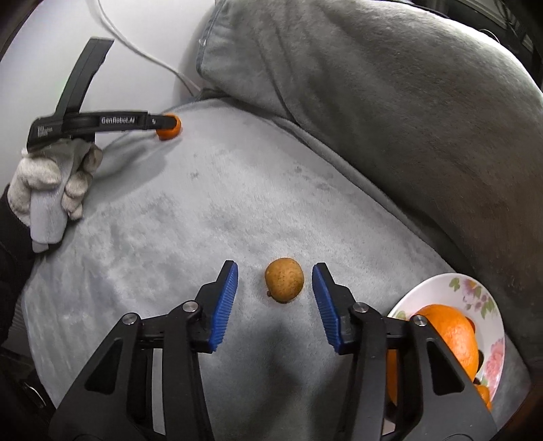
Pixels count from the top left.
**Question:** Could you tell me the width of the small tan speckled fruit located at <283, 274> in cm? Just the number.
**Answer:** 2.5

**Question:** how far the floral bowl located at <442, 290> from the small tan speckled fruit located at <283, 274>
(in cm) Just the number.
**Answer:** 12.9

